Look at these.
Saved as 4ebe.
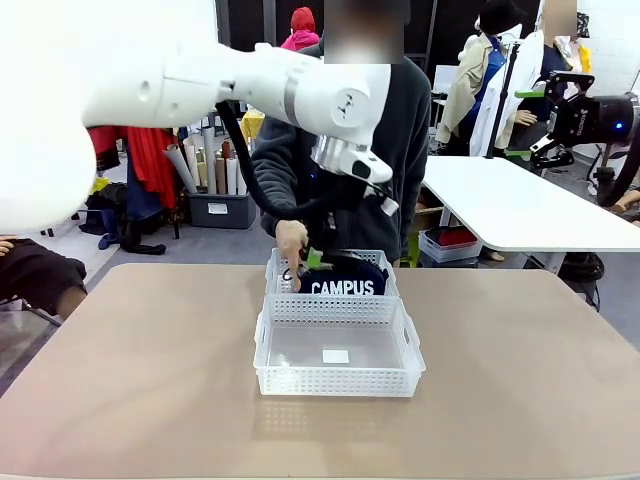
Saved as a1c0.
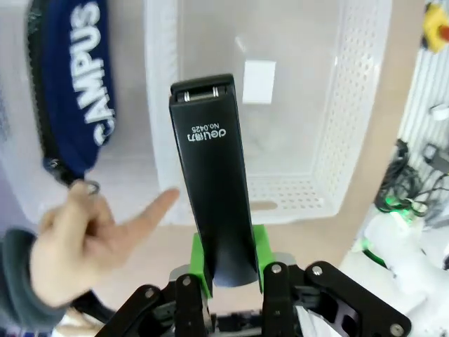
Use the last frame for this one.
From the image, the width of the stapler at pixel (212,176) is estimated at 1 inch.
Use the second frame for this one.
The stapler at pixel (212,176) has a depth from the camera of 4 inches.
